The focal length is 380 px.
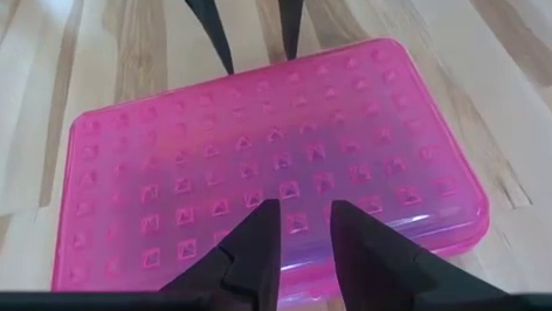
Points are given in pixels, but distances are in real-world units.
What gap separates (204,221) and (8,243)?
6.78 inches

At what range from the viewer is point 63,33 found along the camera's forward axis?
372 mm

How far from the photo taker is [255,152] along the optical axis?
0.628 ft

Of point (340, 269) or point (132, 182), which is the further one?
point (132, 182)

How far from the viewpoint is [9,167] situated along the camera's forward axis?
0.291 meters

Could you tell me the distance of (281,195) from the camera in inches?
6.99

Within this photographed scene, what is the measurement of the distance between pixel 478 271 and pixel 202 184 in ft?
0.510

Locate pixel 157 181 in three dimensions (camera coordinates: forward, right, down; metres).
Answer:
(0.190, -0.060, 0.013)

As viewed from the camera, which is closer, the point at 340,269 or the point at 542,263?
the point at 340,269

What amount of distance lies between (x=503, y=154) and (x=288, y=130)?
0.145 m

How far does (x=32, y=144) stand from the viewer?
0.985ft

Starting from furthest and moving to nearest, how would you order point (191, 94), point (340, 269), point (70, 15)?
point (70, 15)
point (191, 94)
point (340, 269)

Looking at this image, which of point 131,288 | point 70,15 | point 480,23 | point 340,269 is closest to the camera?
point 340,269

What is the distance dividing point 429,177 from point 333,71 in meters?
0.078

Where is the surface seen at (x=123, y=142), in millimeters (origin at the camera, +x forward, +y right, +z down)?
(207, -84, -7)

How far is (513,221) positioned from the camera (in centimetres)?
21.9

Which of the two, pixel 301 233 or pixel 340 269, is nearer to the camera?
pixel 340 269

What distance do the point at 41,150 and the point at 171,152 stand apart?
163 millimetres

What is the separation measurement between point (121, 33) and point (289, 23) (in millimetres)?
205

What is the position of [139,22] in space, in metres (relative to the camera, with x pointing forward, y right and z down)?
(0.363, -0.132, -0.128)

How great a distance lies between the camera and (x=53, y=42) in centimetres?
36.6

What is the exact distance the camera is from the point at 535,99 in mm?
258

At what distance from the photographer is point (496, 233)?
8.54 inches
